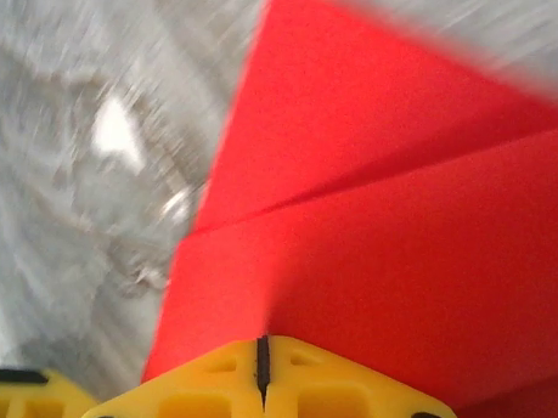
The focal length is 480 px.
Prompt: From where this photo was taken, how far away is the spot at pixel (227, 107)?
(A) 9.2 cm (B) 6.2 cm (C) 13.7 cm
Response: A

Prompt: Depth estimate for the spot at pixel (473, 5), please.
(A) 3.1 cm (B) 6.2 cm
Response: B

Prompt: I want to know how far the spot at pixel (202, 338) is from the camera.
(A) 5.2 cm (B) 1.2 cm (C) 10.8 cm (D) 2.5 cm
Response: C

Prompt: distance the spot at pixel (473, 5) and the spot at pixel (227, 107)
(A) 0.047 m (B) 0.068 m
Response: A

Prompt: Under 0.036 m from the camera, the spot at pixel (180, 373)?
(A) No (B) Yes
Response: A

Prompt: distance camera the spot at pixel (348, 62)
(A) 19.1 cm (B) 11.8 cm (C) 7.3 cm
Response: C

